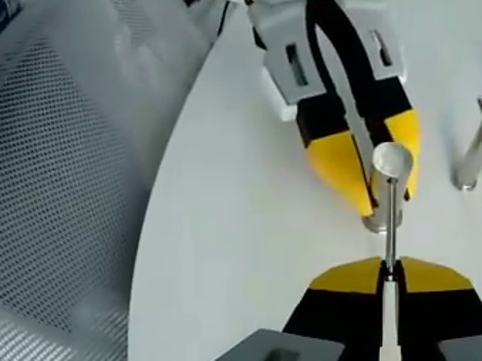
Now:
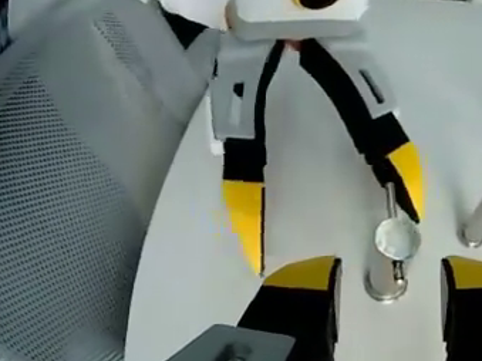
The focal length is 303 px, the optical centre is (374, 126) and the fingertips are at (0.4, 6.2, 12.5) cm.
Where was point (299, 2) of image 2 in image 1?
out of view
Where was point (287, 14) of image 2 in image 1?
out of view
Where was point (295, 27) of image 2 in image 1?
out of view
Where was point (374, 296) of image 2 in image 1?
[371, 228]
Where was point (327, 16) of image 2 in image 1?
out of view
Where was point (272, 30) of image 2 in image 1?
out of view
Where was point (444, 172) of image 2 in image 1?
[439, 118]
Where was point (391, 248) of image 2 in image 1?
[387, 166]
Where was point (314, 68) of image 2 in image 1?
[329, 28]
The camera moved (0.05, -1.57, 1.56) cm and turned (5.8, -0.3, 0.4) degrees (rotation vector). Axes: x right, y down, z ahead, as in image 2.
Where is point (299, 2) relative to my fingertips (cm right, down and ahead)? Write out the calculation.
In image 1: out of view, so can't triangulate
Estimated depth ≈ 13.6 cm
Right of the camera ≈ -3.7 cm
Down from the camera ≈ -6.1 cm
Offset = (right, down, depth) - fingertips = (-3.7, -6.1, 13.6) - (0.4, 6.2, 12.5) = (-4.1, -12.3, 1.1) cm
Between the fingers? no
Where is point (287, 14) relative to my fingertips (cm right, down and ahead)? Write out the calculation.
In image 1: out of view, so can't triangulate
Estimated depth ≈ 14.3 cm
Right of the camera ≈ -4.4 cm
Down from the camera ≈ -5.7 cm
Offset = (right, down, depth) - fingertips = (-4.4, -5.7, 14.3) - (0.4, 6.2, 12.5) = (-4.8, -11.9, 1.8) cm
Between the fingers? no
